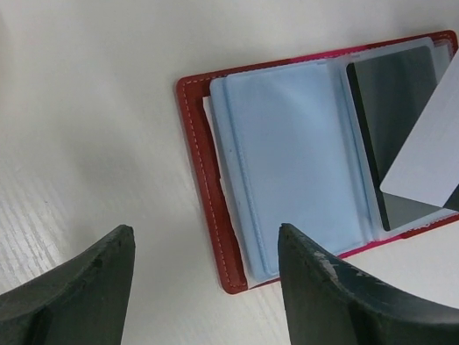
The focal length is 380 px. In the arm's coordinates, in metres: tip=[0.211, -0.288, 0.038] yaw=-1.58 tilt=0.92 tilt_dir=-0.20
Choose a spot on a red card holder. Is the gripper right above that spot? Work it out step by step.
Red card holder: pixel (192, 88)
Going straight down, the gripper lands at: (191, 227)
Error right in the picture ~ -0.001 m
Error up in the picture ~ 0.063 m
Picture right, in the arm's axes = (cos(yaw), sin(yaw)) = (cos(-1.58), sin(-1.58)) = (-0.009, -1.000)
Picture up, in the arm's axes = (-sin(yaw), cos(yaw)) = (1.000, -0.009)
Move = error right * picture right + error up * picture up = -0.001 * (-0.009, -1.000) + 0.063 * (1.000, -0.009) = (0.063, 0.000) m
Goal = tip + move = (0.211, -0.288) + (0.063, 0.000) = (0.274, -0.288) m
Distance to move = sqrt(0.063**2 + 0.000**2) = 0.063 m
Lined up (within 0.02 m)? 0.063 >= 0.02, so no
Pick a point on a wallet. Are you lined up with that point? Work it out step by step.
Wallet: pixel (290, 168)
Going straight down, the gripper lands at: (191, 227)
Error right in the picture ~ 0.045 m
Error up in the picture ~ 0.027 m
Picture right, in the arm's axes = (cos(yaw), sin(yaw)) = (cos(-1.58), sin(-1.58)) = (-0.009, -1.000)
Picture up, in the arm's axes = (-sin(yaw), cos(yaw)) = (1.000, -0.009)
Move = error right * picture right + error up * picture up = 0.045 * (-0.009, -1.000) + 0.027 * (1.000, -0.009) = (0.027, -0.045) m
Goal = tip + move = (0.211, -0.288) + (0.027, -0.045) = (0.238, -0.333) m
Distance to move = sqrt(0.027**2 + (-0.045)**2) = 0.052 m
Lined up (within 0.02 m)? 0.052 >= 0.02, so no
